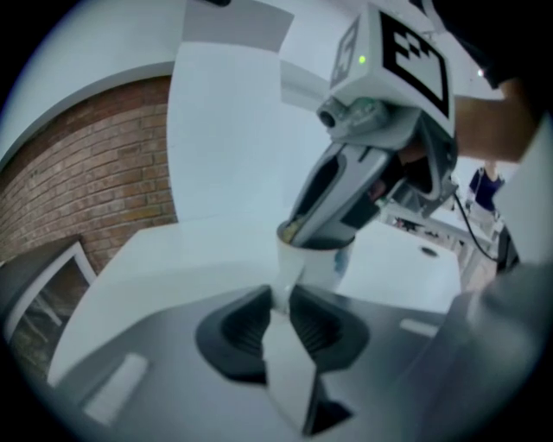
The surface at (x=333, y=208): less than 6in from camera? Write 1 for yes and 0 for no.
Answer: 1
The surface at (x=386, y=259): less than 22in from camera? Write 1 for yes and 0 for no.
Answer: 1
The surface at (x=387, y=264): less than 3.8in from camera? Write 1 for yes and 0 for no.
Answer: 0
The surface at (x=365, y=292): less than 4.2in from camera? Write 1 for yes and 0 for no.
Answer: 0
